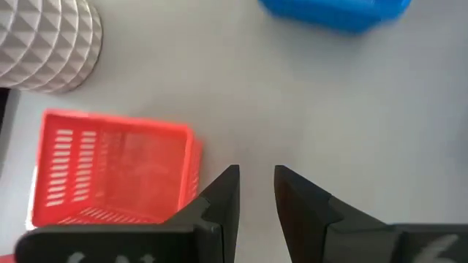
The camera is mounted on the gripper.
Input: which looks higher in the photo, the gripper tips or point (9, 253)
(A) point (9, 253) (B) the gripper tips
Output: (B) the gripper tips
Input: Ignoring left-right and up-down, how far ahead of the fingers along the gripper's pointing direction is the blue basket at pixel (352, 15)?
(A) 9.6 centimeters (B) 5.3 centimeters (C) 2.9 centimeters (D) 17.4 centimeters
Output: (A) 9.6 centimeters
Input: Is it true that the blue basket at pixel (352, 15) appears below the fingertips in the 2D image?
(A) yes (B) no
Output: (B) no
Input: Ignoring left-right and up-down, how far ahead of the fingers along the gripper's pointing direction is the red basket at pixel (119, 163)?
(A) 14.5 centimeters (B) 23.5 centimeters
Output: (A) 14.5 centimeters
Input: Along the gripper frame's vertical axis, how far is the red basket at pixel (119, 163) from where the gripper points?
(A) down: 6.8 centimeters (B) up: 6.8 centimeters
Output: (A) down: 6.8 centimeters
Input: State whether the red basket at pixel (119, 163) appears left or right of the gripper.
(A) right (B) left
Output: (B) left
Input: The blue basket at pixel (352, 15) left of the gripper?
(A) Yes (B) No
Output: (B) No
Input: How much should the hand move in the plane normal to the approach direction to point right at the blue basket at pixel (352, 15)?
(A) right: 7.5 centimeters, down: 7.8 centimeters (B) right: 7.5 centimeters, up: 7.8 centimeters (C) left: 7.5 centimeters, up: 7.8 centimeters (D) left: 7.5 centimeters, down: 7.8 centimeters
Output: (B) right: 7.5 centimeters, up: 7.8 centimeters
